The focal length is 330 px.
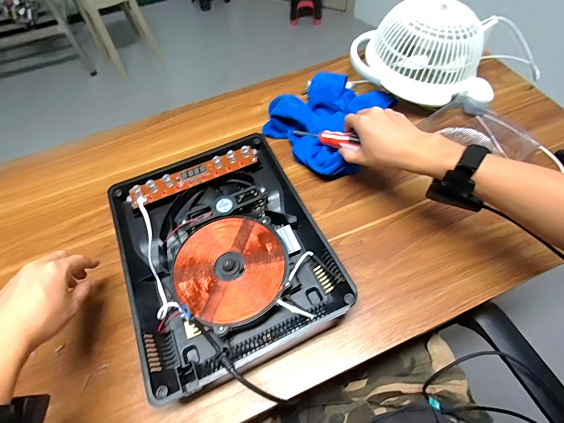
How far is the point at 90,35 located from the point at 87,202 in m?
1.963

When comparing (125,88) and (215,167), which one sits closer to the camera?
(215,167)

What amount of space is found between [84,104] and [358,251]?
227.5cm

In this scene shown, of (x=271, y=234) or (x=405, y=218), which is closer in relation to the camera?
(x=271, y=234)

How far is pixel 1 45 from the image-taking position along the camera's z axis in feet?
6.278

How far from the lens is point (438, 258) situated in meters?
0.491

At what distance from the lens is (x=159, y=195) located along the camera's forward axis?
1.721 ft

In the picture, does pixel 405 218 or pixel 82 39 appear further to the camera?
pixel 82 39

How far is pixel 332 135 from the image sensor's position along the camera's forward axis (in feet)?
1.784

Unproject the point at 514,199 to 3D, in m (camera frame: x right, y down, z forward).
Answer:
(0.260, -0.013, 0.360)

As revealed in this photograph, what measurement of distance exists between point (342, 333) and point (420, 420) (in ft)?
0.688

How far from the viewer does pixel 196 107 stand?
2.413ft

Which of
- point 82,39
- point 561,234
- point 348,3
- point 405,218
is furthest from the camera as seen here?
point 348,3

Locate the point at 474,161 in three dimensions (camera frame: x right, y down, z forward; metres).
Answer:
(0.226, -0.059, 0.380)

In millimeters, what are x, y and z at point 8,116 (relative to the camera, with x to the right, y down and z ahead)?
(-1697, -589, 2056)

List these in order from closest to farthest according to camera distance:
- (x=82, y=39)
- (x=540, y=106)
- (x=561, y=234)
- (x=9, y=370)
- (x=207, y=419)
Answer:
1. (x=9, y=370)
2. (x=561, y=234)
3. (x=207, y=419)
4. (x=540, y=106)
5. (x=82, y=39)

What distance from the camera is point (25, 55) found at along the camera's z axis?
6.429 feet

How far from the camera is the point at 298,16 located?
8.160 ft

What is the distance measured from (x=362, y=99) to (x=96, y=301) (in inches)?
23.78

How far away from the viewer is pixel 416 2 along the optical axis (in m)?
0.636

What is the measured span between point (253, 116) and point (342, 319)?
443 millimetres

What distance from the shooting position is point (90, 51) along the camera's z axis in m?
2.058

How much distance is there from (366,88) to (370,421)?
634 mm
